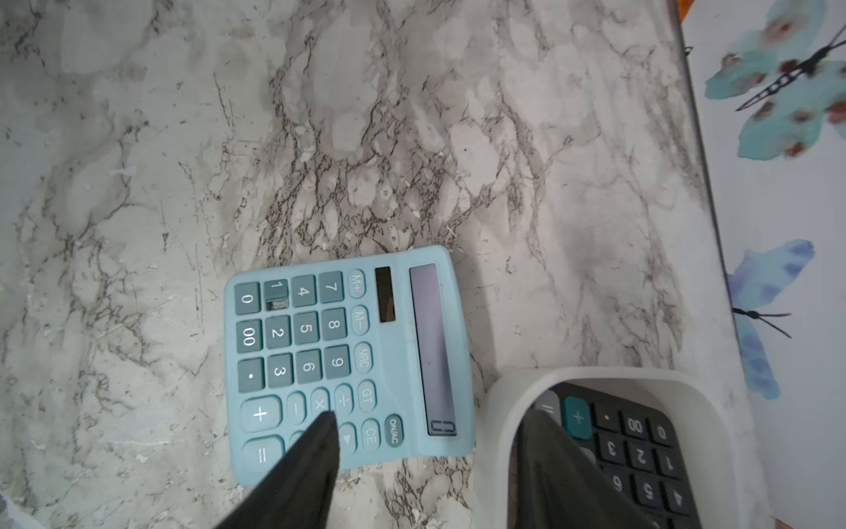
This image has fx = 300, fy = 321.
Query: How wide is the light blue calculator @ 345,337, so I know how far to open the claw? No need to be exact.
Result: roughly 142 mm
